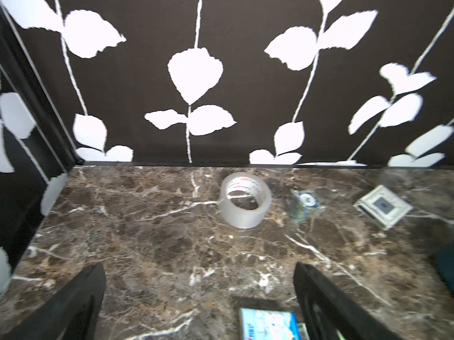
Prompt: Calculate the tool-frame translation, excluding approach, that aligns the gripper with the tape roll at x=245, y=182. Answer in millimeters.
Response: 93 mm to the right; 129 mm down

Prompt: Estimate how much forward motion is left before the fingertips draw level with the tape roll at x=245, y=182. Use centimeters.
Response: 29 cm

